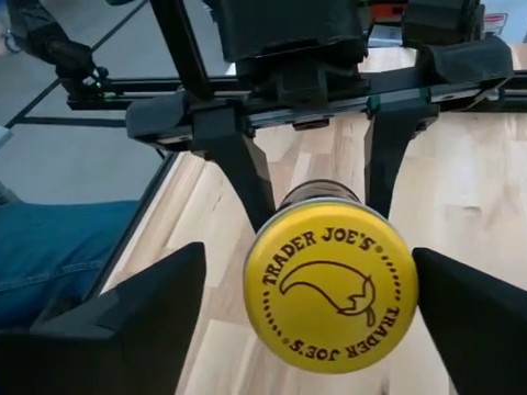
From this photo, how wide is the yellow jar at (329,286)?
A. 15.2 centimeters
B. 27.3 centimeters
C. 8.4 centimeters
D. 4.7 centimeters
D
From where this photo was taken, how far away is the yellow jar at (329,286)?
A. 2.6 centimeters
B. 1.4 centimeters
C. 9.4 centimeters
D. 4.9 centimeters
C
